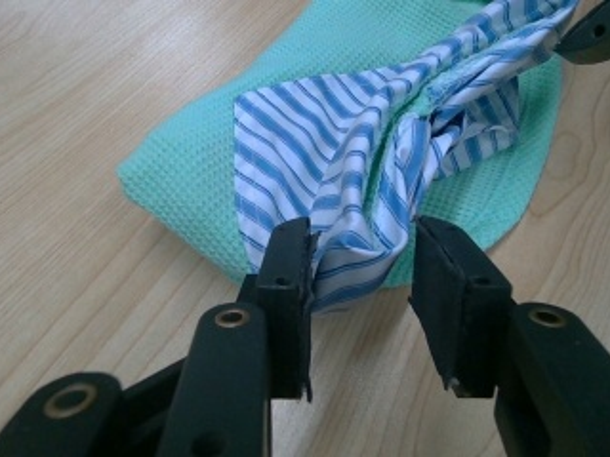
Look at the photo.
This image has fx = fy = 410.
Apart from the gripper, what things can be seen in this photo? A mint green textured cloth and a blue and white striped cloth are on a light wood-look surface.
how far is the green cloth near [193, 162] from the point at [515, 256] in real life Close to 11.8 cm.
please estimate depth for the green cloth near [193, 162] 14.5 cm, roughly.
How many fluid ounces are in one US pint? 16 fluid ounces
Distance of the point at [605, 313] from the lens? 13.3 cm or so.
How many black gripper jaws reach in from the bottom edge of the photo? Two jaws
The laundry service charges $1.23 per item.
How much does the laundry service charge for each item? The laundry service charges $1.23 for each item.
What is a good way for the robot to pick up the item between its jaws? Pinch a loose fold gently and lift it slowly so that it doesn't snag.
